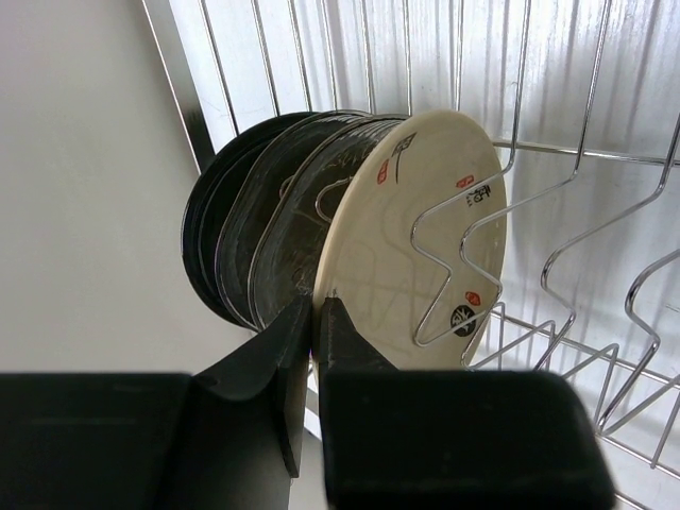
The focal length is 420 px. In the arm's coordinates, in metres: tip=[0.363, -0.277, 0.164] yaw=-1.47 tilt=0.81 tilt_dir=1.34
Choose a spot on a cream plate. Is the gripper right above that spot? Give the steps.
Cream plate: pixel (432, 156)
Spot straight below the gripper: (359, 277)
Offset right in the picture ~ 0.001 m
Offset up in the picture ~ 0.037 m
Picture right, in the arm's axes = (cos(yaw), sin(yaw)) = (cos(-1.47), sin(-1.47)) = (0.101, -0.995)
Picture up, in the arm's axes = (-sin(yaw), cos(yaw)) = (0.995, 0.101)
Move = offset right * picture right + offset up * picture up = 0.001 * (0.101, -0.995) + 0.037 * (0.995, 0.101) = (0.037, 0.003) m
Target = tip + move = (0.363, -0.277) + (0.037, 0.003) = (0.400, -0.274) m
Distance to move = sqrt(0.037**2 + 0.003**2) = 0.037 m
Lined up (within 0.02 m)? 0.037 >= 0.02, so no
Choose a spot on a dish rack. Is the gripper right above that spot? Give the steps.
Dish rack: pixel (589, 164)
Spot straight below the gripper: (359, 277)
Offset right in the picture ~ 0.036 m
Offset up in the picture ~ 0.017 m
Picture right, in the arm's axes = (cos(yaw), sin(yaw)) = (cos(-1.47), sin(-1.47)) = (0.101, -0.995)
Picture up, in the arm's axes = (-sin(yaw), cos(yaw)) = (0.995, 0.101)
Move = offset right * picture right + offset up * picture up = 0.036 * (0.101, -0.995) + 0.017 * (0.995, 0.101) = (0.021, -0.034) m
Target = tip + move = (0.363, -0.277) + (0.021, -0.034) = (0.384, -0.311) m
Distance to move = sqrt(0.021**2 + (-0.034)**2) = 0.040 m
Lined up (within 0.02 m)? 0.040 >= 0.02, so no
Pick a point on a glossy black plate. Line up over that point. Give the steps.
Glossy black plate: pixel (258, 199)
Spot straight below the gripper: (359, 277)
Offset right in the picture ~ -0.071 m
Offset up in the picture ~ 0.005 m
Picture right, in the arm's axes = (cos(yaw), sin(yaw)) = (cos(-1.47), sin(-1.47)) = (0.101, -0.995)
Picture up, in the arm's axes = (-sin(yaw), cos(yaw)) = (0.995, 0.101)
Move = offset right * picture right + offset up * picture up = -0.071 * (0.101, -0.995) + 0.005 * (0.995, 0.101) = (-0.002, 0.071) m
Target = tip + move = (0.363, -0.277) + (-0.002, 0.071) = (0.361, -0.206) m
Distance to move = sqrt((-0.002)**2 + 0.071**2) = 0.071 m
Lined up before moving (within 0.02 m)? 0.071 >= 0.02, so no
